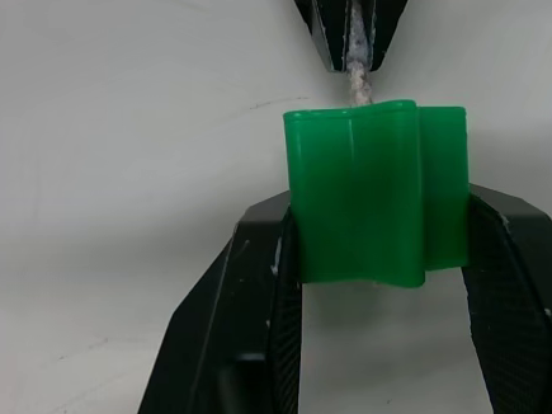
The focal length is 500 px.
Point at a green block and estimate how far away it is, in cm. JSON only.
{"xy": [377, 170], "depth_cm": 8.0}
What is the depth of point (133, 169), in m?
0.10
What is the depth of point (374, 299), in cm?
10.2
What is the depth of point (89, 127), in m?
0.10
